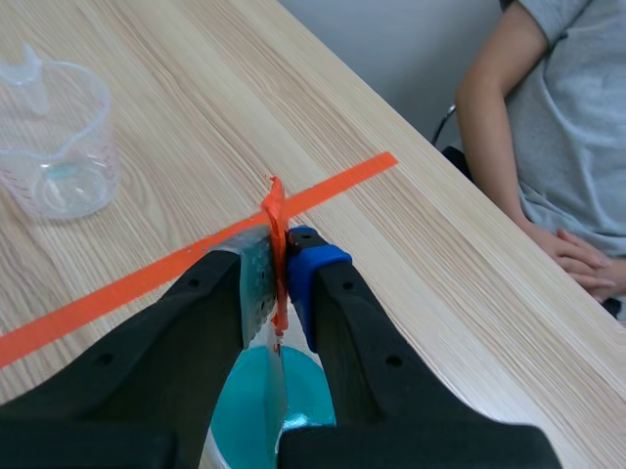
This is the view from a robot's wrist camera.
depth at point [238, 181] (millimeters): 361
point [250, 18] depth (from camera) (millimeters): 514
point [317, 51] depth value (millimeters): 510
